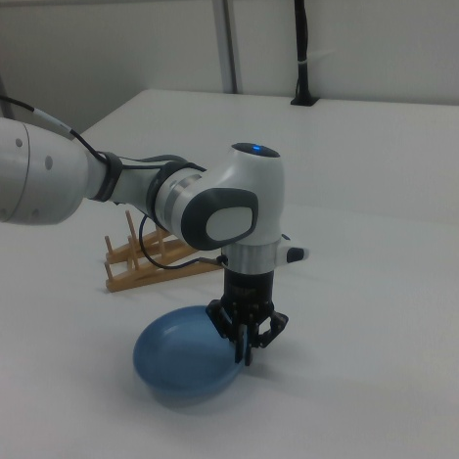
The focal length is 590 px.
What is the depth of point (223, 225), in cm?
76.2
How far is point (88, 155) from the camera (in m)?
0.732
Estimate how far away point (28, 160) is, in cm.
59.9
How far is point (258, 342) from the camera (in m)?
0.921
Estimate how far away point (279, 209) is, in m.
0.826
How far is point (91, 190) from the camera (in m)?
0.770
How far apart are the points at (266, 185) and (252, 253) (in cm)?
10.2
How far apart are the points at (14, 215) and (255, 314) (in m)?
0.419
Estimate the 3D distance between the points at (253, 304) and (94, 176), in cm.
29.9
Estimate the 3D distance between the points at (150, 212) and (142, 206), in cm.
1.7
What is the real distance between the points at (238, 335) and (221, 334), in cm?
2.8
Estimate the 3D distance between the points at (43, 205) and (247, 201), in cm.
26.9
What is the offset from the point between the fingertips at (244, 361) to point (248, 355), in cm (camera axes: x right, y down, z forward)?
0.5, -1.4, -2.1
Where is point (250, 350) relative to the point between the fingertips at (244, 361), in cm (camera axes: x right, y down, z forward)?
0.8, -2.2, -2.1
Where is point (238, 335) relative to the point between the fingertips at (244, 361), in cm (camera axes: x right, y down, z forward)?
-1.1, -4.8, -3.1
